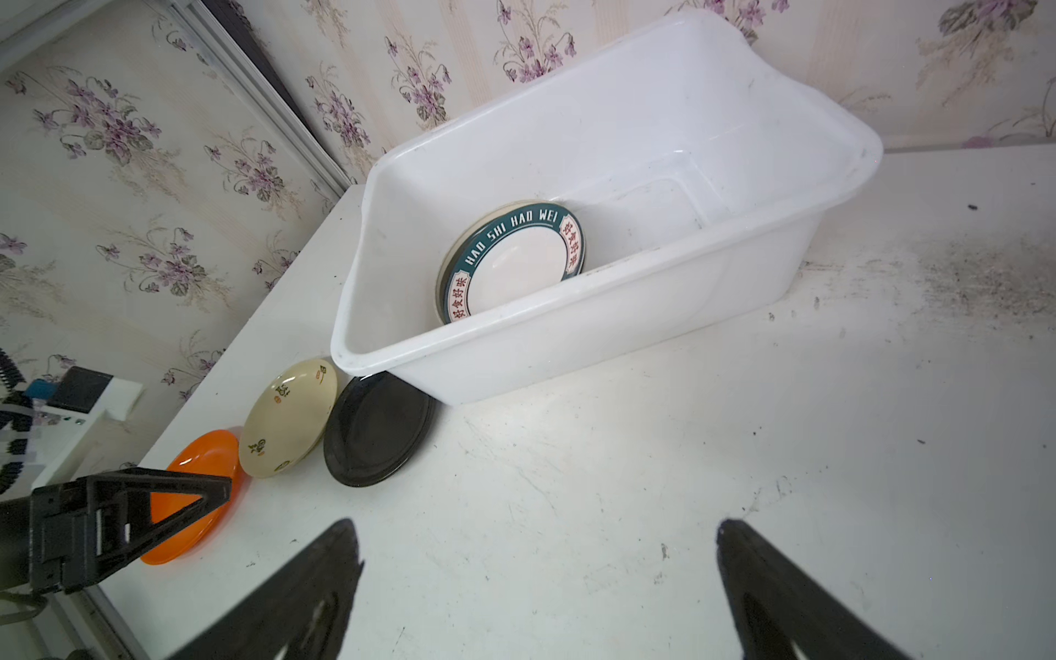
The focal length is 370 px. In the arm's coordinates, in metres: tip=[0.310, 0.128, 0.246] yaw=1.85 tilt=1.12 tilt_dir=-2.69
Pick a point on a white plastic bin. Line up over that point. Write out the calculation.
White plastic bin: at (570, 342)
Spot straight below the gripper: (639, 584)
Gap right in the image ≈ -0.021 m
Gap up in the image ≈ 0.161 m
Image right, in the arm's axes = (cos(yaw), sin(yaw)) = (cos(1.85), sin(1.85)) = (-0.276, 0.961)
Image up, in the arm's axes = (-sin(yaw), cos(yaw)) = (-0.961, -0.276)
Move = gap right × image right + gap up × image up = -0.021 × (-0.276, 0.961) + 0.161 × (-0.961, -0.276) = (-0.149, -0.065) m
New position = tip + move = (0.310, 0.128) + (-0.149, -0.065) = (0.161, 0.063) m
Distance to move = √((-0.149)² + (-0.065)²) = 0.163 m
Already lined up (within 0.02 m)? 0.163 ≥ 0.02, so no
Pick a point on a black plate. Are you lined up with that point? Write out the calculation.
Black plate: at (378, 427)
Spot straight below the gripper: (639, 584)
Gap right in the image ≈ -0.274 m
Gap up in the image ≈ 0.151 m
Image right, in the arm's axes = (cos(yaw), sin(yaw)) = (cos(1.85), sin(1.85)) = (-0.276, 0.961)
Image up, in the arm's axes = (-sin(yaw), cos(yaw)) = (-0.961, -0.276)
Move = gap right × image right + gap up × image up = -0.274 × (-0.276, 0.961) + 0.151 × (-0.961, -0.276) = (-0.069, -0.305) m
New position = tip + move = (0.310, 0.128) + (-0.069, -0.305) = (0.241, -0.177) m
Distance to move = √((-0.069)² + (-0.305)²) = 0.313 m
Lined up (within 0.02 m)? 0.313 ≥ 0.02, so no
